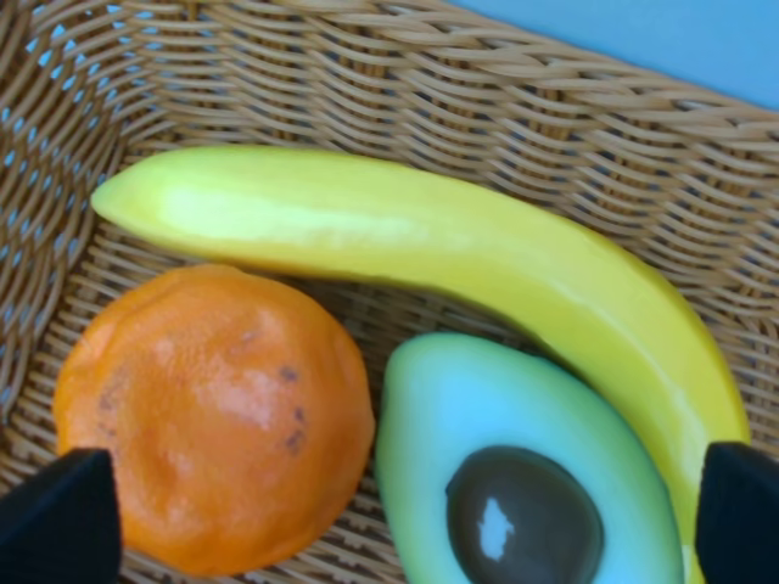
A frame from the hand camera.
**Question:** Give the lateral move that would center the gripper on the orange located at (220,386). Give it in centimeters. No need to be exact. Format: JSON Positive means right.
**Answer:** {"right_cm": -4}

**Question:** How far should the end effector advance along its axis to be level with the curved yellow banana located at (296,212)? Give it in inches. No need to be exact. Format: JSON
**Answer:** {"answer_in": 3}

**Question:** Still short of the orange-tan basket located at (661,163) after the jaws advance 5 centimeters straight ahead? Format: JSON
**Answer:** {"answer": true}

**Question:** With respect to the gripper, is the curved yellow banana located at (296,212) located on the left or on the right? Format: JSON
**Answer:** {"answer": "left"}

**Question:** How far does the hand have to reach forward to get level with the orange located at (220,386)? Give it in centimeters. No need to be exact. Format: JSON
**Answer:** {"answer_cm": 4}

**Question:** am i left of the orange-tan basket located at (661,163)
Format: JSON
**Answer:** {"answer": true}

